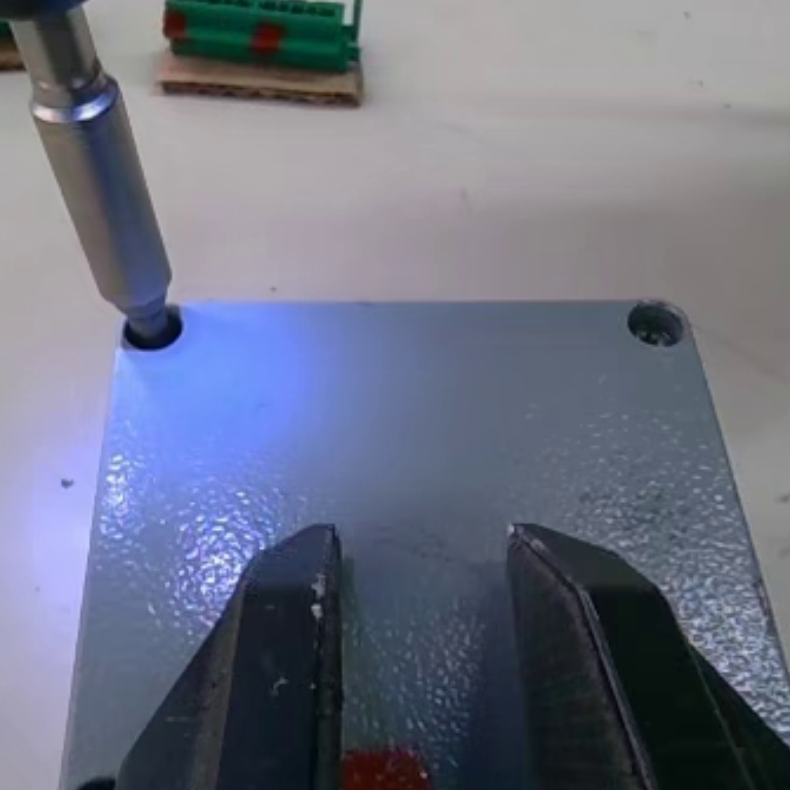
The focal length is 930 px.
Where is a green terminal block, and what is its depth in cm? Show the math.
Position in the image: (206, 22)
Endpoints: (163, 22), (356, 36)
Apparent span = √((356 - 163)² + (36 - 22)²) = 194 px
Physical span ≈ 4.8 cm
Depth = focal length × physical span / apparent span = 930 × 4.8 / 194 = 23.0 cm
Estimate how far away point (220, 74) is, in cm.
23.1
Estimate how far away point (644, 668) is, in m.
0.070
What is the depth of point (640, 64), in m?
0.247
